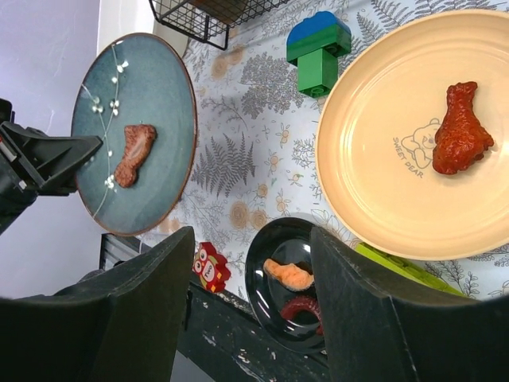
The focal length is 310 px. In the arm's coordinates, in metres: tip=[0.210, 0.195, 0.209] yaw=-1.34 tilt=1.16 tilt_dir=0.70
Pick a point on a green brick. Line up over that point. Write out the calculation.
Green brick: pixel (316, 67)
Going straight down, the gripper lands at: (403, 229)
Offset right in the image: about -0.070 m
Offset up in the image: about 0.165 m
Image right, in the arm's axes = (cos(yaw), sin(yaw)) = (cos(-1.34), sin(-1.34)) = (0.229, -0.973)
Image up, in the arm's axes = (-sin(yaw), cos(yaw)) = (0.973, 0.229)
Move = offset right * image right + offset up * image up = -0.070 * (0.229, -0.973) + 0.165 * (0.973, 0.229) = (0.145, 0.106) m
New position = tip + move = (0.210, 0.195) + (0.145, 0.106) = (0.355, 0.301) m
Length of the move = sqrt(0.145^2 + 0.106^2) = 0.180 m
Lined up already (within 0.02 m)? 0.180 >= 0.02, so no
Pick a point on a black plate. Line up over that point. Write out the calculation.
Black plate: pixel (281, 242)
Going straight down, the gripper lands at: (403, 229)
Offset right in the image: about -0.140 m
Offset up in the image: about -0.018 m
Image right, in the arm's axes = (cos(yaw), sin(yaw)) = (cos(-1.34), sin(-1.34)) = (0.229, -0.973)
Image up, in the arm's axes = (-sin(yaw), cos(yaw)) = (0.973, 0.229)
Move = offset right * image right + offset up * image up = -0.140 * (0.229, -0.973) + (-0.018) * (0.973, 0.229) = (-0.050, 0.132) m
New position = tip + move = (0.210, 0.195) + (-0.050, 0.132) = (0.160, 0.327) m
Length of the move = sqrt((-0.050)^2 + 0.132^2) = 0.141 m
Lined up already (within 0.02 m)? 0.141 >= 0.02, so no
